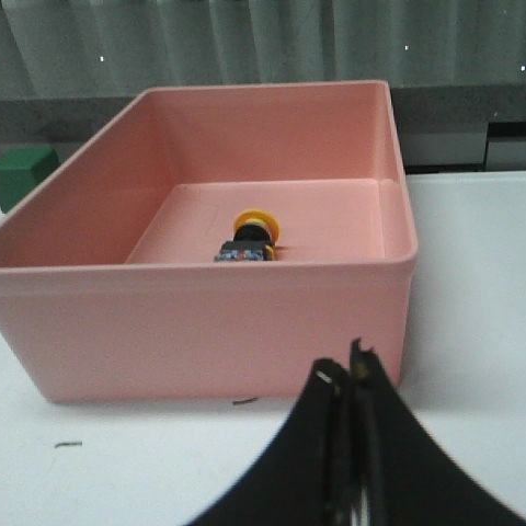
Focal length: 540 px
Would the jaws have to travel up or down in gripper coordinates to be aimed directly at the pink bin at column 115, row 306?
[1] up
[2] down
2

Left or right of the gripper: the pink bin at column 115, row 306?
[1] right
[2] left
2

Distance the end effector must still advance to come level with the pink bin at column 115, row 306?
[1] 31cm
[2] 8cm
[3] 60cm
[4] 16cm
4

